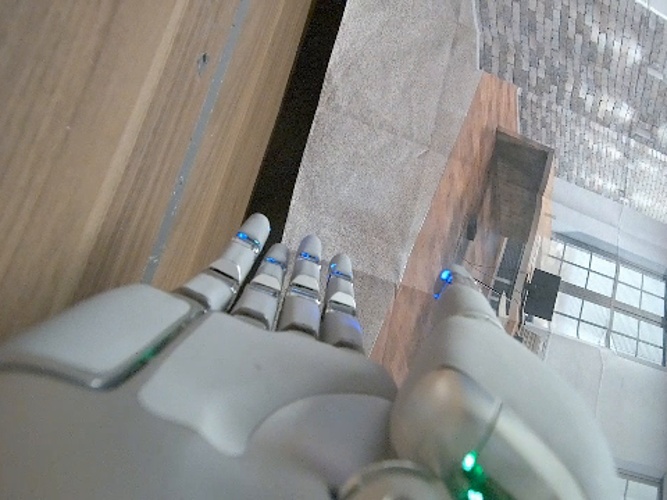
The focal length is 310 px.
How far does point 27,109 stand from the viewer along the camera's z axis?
0.419 ft

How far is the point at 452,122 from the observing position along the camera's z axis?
1.733ft

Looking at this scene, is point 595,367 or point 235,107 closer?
point 235,107

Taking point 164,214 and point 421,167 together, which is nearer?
point 164,214

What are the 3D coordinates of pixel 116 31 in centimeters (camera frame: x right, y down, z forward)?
(-10.3, -9.6, 15.8)

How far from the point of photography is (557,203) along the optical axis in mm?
537

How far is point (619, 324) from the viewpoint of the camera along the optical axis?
0.53 metres

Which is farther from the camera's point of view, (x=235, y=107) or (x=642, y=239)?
(x=642, y=239)

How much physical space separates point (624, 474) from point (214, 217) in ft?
2.55

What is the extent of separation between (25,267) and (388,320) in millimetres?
414

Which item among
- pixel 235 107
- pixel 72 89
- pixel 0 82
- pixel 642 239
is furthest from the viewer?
pixel 642 239

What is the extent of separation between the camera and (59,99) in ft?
0.46

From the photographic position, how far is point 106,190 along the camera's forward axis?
0.18 meters

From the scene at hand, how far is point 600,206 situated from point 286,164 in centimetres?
58.5

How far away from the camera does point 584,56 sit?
57.8cm

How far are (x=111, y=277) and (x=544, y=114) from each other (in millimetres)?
684

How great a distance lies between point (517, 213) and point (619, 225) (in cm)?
22.0

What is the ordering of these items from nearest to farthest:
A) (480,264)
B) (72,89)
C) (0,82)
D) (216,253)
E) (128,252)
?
1. (0,82)
2. (72,89)
3. (128,252)
4. (216,253)
5. (480,264)

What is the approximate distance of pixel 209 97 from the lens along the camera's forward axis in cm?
27.2

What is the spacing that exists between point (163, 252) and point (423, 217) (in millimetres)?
378

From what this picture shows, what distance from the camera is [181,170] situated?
26.1 cm

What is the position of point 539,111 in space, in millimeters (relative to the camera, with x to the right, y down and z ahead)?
(387, -238, 552)

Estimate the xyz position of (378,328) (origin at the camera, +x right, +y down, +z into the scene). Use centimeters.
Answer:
(7.3, 11.5, 47.8)
